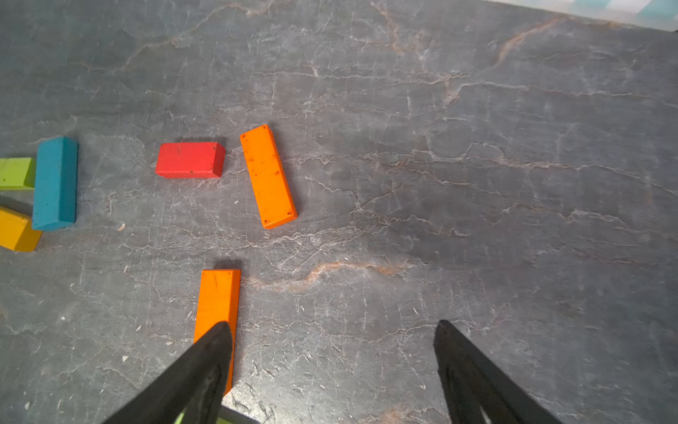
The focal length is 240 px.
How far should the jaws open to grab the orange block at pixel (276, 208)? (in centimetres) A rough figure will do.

3 centimetres

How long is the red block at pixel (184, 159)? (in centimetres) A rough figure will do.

7 centimetres

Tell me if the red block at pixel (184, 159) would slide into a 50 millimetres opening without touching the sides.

Yes

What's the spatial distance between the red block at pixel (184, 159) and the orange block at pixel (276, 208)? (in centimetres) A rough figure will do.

11 centimetres

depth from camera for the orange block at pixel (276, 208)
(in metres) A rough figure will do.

0.21 metres

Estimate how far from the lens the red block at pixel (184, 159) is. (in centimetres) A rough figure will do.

23 centimetres

